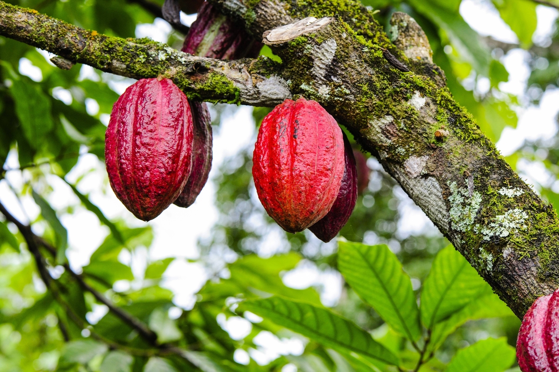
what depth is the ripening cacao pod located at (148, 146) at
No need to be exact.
74 centimetres.

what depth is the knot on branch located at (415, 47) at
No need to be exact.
85 centimetres.

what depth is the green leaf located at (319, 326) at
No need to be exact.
96 centimetres.

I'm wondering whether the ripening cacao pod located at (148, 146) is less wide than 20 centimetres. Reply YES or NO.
YES.

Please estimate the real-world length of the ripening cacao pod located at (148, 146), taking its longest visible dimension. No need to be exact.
15 centimetres.

